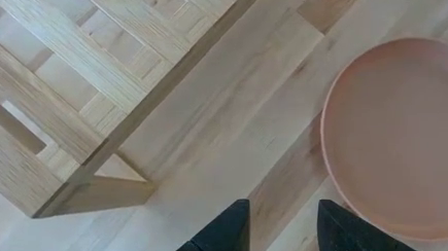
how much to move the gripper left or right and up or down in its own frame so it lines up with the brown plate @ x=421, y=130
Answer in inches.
5.8 in right and 1.2 in down

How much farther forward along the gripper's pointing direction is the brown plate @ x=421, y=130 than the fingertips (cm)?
Approximately 21.6 cm

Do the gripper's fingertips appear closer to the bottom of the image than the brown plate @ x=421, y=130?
Yes

